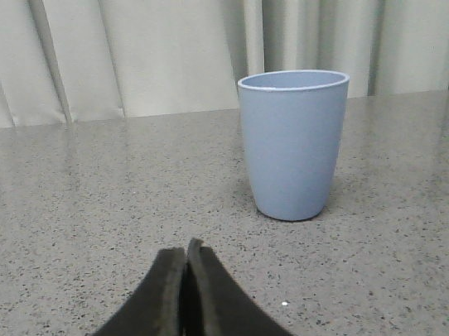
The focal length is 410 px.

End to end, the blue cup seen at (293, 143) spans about twelve centimetres.
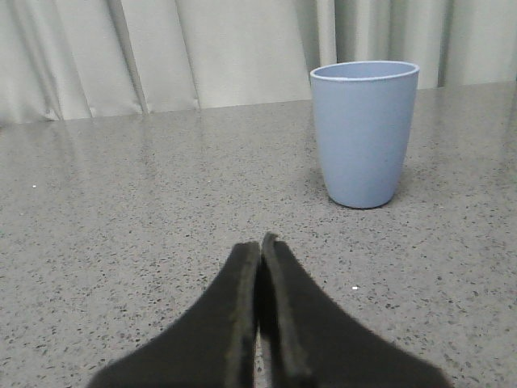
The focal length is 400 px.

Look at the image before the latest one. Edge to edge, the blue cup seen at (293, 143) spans seven centimetres.
